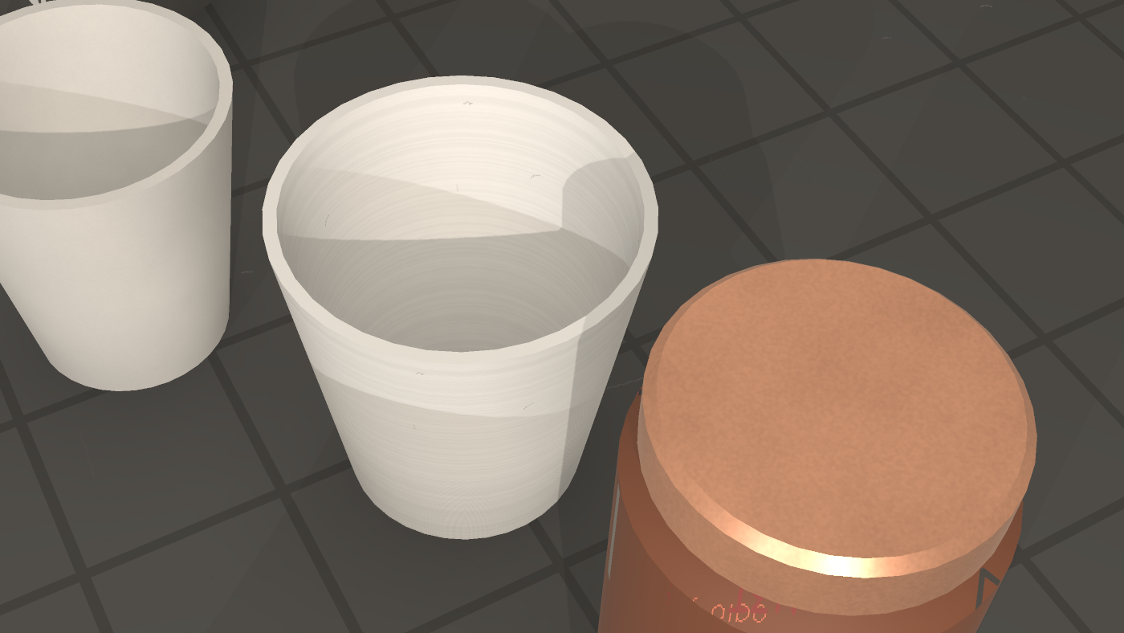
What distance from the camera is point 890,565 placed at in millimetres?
220

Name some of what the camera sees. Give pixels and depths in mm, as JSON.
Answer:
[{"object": "cup", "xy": [97, 132], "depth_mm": 402}]

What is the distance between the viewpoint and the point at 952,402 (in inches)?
9.38

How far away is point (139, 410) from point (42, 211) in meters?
0.08

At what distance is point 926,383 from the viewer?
24.0 centimetres

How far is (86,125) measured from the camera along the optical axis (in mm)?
400

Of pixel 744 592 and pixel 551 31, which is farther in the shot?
pixel 551 31

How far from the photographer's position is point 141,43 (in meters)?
0.38

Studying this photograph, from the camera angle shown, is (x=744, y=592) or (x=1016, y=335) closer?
(x=744, y=592)

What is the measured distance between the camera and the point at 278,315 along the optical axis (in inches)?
16.54

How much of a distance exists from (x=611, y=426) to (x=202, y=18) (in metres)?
0.20

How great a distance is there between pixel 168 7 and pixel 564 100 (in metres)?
0.19

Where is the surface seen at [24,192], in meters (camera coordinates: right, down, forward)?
(-0.138, -0.032, 0.398)

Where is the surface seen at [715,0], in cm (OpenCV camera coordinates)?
(5.1, -10.5, 51.3)

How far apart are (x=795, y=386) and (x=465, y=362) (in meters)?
0.09

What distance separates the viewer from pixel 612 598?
272 millimetres

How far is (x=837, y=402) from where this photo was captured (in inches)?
9.35

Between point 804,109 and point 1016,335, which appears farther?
point 804,109
